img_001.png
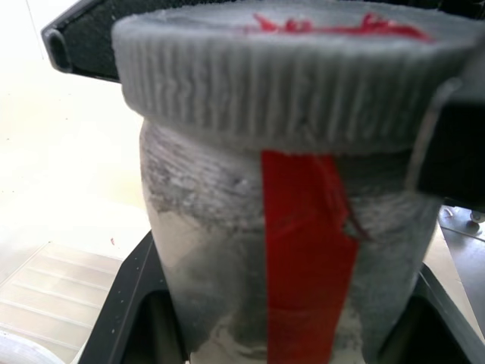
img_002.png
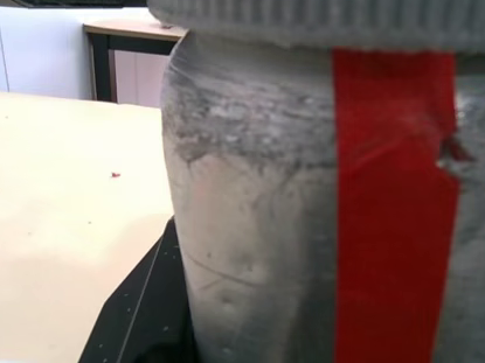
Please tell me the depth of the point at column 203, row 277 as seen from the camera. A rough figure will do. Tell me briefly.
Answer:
It's roughly 6 cm from the lens.
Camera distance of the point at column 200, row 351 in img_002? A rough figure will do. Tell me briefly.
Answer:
About 6 cm from the camera.
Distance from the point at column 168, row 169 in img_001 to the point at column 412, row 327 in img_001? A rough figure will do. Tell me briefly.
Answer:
My estimate is 6 cm.
